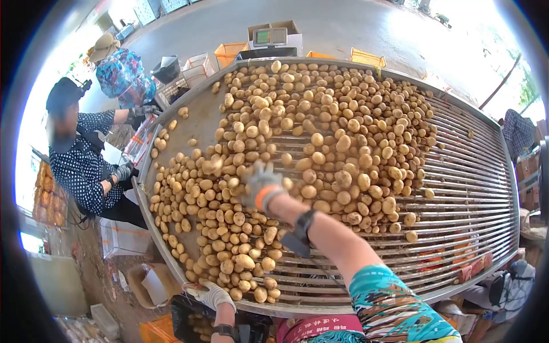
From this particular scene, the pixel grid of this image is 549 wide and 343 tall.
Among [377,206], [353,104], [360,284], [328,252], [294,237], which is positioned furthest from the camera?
[353,104]

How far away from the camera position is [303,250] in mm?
346

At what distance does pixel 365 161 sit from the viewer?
0.49 m

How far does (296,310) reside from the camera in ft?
1.31

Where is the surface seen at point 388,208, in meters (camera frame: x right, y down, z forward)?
(0.307, 0.078, 0.446)

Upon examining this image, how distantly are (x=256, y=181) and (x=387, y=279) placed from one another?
388 mm

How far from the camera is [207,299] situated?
393 millimetres

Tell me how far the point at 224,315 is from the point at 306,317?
0.738 ft

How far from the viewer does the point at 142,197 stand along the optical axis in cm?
57.7

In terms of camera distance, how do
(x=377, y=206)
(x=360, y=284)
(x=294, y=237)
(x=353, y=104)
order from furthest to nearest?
(x=353, y=104) > (x=377, y=206) > (x=294, y=237) > (x=360, y=284)

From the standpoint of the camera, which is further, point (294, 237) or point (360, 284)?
point (294, 237)

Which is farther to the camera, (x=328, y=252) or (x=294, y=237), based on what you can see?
(x=294, y=237)

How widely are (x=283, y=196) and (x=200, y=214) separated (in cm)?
30.4

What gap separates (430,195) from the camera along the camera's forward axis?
0.47 m

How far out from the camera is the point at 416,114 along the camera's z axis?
0.55 meters

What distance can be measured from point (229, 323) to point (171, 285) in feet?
3.29

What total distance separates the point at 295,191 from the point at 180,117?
66.1cm

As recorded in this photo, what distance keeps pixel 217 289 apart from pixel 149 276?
3.996ft

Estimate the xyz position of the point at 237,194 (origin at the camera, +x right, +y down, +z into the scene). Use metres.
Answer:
(-0.141, 0.038, 0.516)

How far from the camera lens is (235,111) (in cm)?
66.1

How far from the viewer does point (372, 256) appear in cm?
23.5

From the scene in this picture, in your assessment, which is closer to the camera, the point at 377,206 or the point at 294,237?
the point at 294,237

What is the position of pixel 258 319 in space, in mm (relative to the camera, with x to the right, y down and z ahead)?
(-104, 555, 540)
